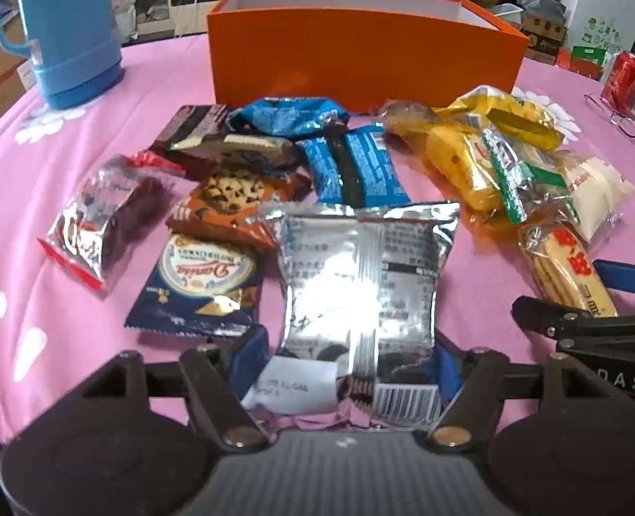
Who is nearer to the camera, the pink tablecloth at (74, 358) or the orange box at (366, 47)?
the pink tablecloth
From the camera's viewpoint, is the silver foil packet at (362, 276) closer in than point (217, 131)?
yes
I'm wondering how far point (400, 334) is from the orange box at (366, 47).
9.4 inches
Say the depth of point (304, 151).
9.4 inches
Next, the distance between the silver foil packet at (362, 276) and the pink tablecloth at (74, 358).
6.5 inches
what is the distance from camera to point (200, 58) minus the distance to point (155, 181)
7.6 inches
How much distance separates the camera from point (400, 334)?
5.1 inches
Looking at this photo, would you say point (490, 306) is nearer to the camera than point (290, 73)?
yes
